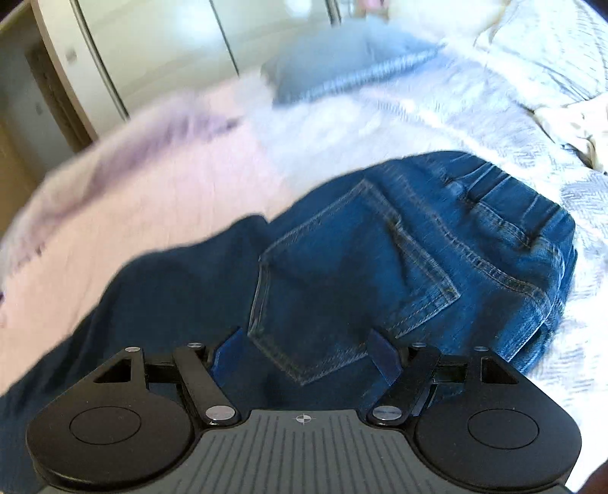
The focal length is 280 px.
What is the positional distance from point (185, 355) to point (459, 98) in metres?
0.615

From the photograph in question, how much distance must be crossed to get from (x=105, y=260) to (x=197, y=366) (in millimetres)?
463

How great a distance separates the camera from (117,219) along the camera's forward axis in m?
0.489

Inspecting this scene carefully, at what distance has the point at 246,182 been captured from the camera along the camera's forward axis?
0.442m

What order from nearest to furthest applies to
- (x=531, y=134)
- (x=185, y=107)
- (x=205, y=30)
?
(x=531, y=134)
(x=185, y=107)
(x=205, y=30)

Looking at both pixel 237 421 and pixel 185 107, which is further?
pixel 185 107

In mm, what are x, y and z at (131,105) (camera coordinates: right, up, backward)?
(-1276, 1174, -1588)

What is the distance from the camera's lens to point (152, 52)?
1.383 meters

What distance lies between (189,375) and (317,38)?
2.760 ft

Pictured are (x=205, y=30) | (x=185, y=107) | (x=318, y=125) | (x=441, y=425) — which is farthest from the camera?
(x=205, y=30)

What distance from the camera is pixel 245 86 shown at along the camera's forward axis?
0.850 meters

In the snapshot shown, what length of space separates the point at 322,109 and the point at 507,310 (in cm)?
54.6

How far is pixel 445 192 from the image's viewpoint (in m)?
0.194

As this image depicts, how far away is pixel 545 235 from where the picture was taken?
0.457 feet

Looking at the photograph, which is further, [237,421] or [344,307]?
[344,307]

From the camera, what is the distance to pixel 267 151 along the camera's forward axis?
1.610 ft

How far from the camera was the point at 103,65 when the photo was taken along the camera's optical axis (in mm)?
1278

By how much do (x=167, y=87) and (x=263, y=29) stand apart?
32.18 inches

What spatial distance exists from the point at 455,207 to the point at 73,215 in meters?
0.814

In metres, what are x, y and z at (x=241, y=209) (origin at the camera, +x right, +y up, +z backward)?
(-0.087, 0.075, -0.391)

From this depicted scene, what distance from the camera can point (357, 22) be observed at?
0.575 m

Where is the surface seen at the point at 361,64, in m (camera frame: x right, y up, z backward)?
(0.136, 0.469, -0.544)

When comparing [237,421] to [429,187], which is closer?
[237,421]
